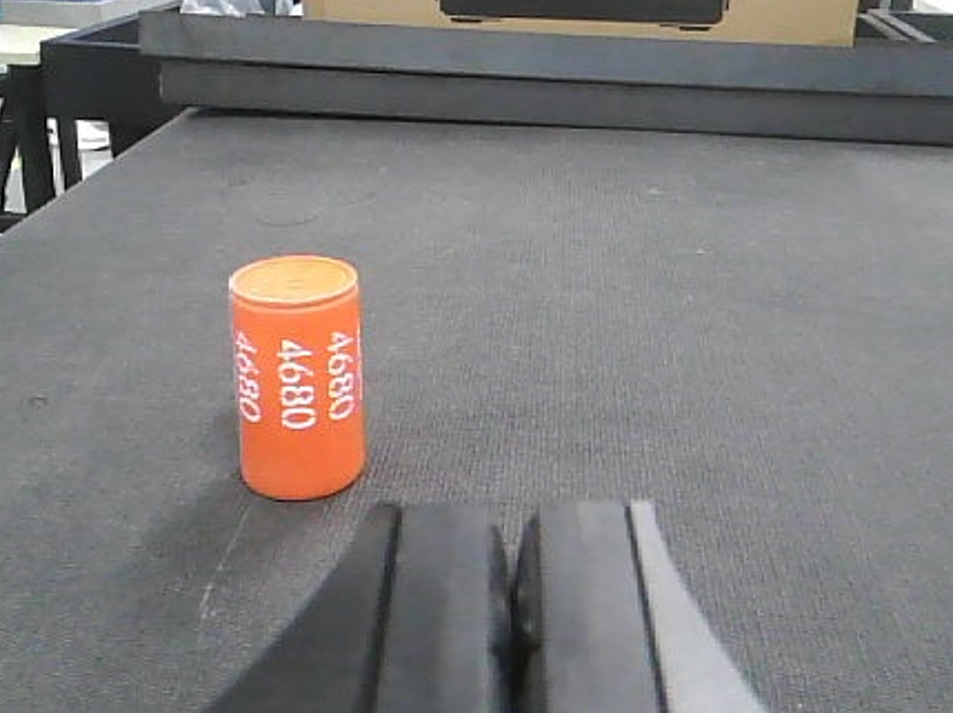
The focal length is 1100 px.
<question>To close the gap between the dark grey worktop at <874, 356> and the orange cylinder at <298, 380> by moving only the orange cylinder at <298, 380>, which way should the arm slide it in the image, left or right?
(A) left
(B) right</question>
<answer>B</answer>
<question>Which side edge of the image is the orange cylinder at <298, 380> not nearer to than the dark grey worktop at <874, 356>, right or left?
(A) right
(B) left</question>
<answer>A</answer>
